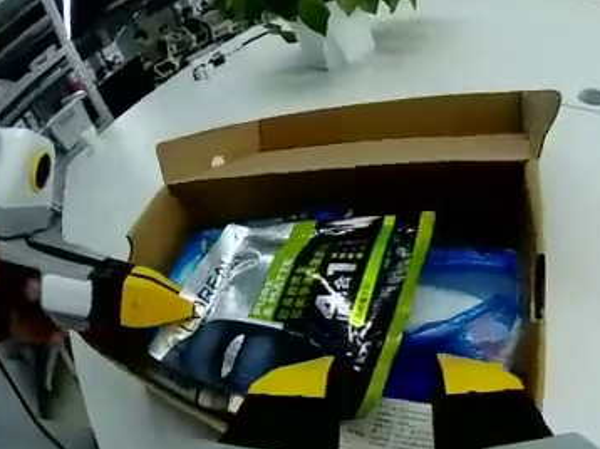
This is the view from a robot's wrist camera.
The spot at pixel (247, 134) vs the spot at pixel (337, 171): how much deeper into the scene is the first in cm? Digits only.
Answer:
19.3
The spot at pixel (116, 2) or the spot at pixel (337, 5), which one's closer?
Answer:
spot at pixel (337, 5)
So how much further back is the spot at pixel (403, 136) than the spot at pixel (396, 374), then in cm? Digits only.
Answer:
19.5
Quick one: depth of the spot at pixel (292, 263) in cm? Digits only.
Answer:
20.0
